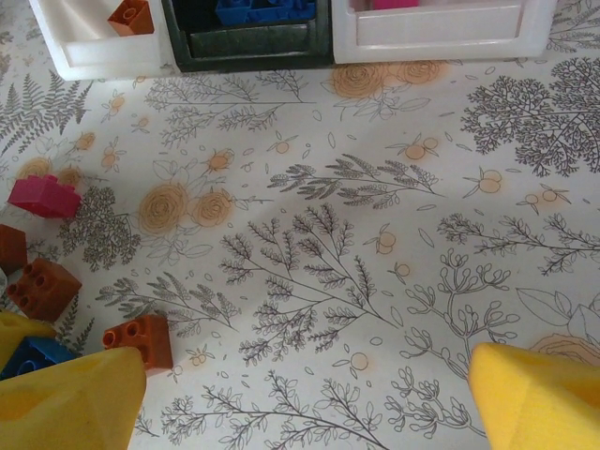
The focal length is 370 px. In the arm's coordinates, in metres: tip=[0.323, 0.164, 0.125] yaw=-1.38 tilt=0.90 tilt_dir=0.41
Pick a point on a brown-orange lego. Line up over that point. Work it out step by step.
Brown-orange lego: at (144, 333)
Spot straight below the gripper: (363, 377)
Error right in the image ≈ -0.121 m
Error up in the image ≈ 0.025 m
Image right, in the arm's axes = (cos(yaw), sin(yaw)) = (cos(-1.38), sin(-1.38)) = (0.190, -0.982)
Image up, in the arm's axes = (-sin(yaw), cos(yaw)) = (0.982, 0.190)
Move = error right * image right + error up * image up = -0.121 * (0.190, -0.982) + 0.025 * (0.982, 0.190) = (0.002, 0.124) m
Goal = tip + move = (0.323, 0.164) + (0.002, 0.124) = (0.325, 0.288) m
Length of the move = sqrt(0.002^2 + 0.124^2) = 0.124 m
Lined up to begin with (within 0.02 m)? 0.124 >= 0.02, so no
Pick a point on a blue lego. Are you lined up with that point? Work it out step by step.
Blue lego: at (36, 353)
Spot straight below the gripper: (363, 377)
Error right in the image ≈ -0.195 m
Error up in the image ≈ 0.016 m
Image right, in the arm's axes = (cos(yaw), sin(yaw)) = (cos(-1.38), sin(-1.38)) = (0.190, -0.982)
Image up, in the arm's axes = (-sin(yaw), cos(yaw)) = (0.982, 0.190)
Move = error right * image right + error up * image up = -0.195 * (0.190, -0.982) + 0.016 * (0.982, 0.190) = (-0.021, 0.195) m
Goal = tip + move = (0.323, 0.164) + (-0.021, 0.195) = (0.302, 0.359) m
Length of the move = sqrt((-0.021)^2 + 0.195^2) = 0.196 m
Lined up (within 0.02 m)? 0.196 >= 0.02, so no
